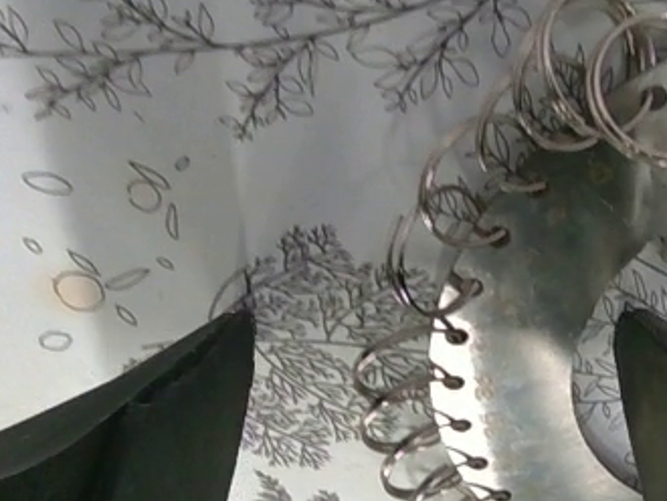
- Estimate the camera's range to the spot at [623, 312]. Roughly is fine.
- As far as I can tell, the spot at [623, 312] is 0.14 m from the camera.
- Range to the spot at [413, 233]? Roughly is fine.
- Measured from the camera, the spot at [413, 233] is 0.14 m away.
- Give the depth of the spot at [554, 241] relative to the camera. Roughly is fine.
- Along the camera's viewing axis, the spot at [554, 241] is 0.14 m out.
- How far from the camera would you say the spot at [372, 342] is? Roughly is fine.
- Along the camera's viewing axis, the spot at [372, 342] is 0.15 m out.
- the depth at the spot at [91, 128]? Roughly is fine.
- The distance from the camera to the spot at [91, 128] is 0.14 m.
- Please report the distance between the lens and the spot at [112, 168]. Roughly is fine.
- The camera sees the spot at [112, 168] at a depth of 0.14 m.
